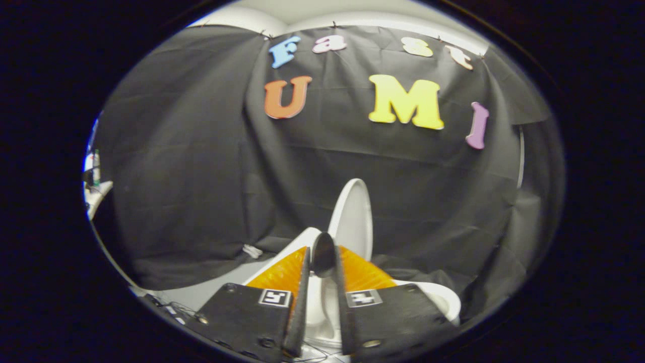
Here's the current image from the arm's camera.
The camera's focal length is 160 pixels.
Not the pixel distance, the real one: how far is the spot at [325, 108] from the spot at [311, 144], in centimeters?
~26.7 cm

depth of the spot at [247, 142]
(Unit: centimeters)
~100.0 cm

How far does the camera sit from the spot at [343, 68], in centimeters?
~73.3 cm

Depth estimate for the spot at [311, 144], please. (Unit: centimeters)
~94.6 cm

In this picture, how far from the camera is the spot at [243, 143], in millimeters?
~982 mm

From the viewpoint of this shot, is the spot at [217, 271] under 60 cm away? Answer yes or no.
No

